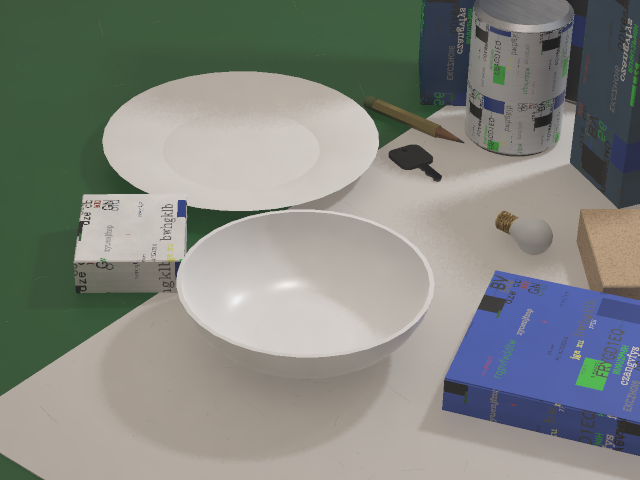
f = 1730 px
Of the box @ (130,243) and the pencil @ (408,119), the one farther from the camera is the pencil.
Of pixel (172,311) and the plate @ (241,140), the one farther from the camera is the plate @ (241,140).
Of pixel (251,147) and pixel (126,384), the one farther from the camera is pixel (251,147).
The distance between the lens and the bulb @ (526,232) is 118 cm.
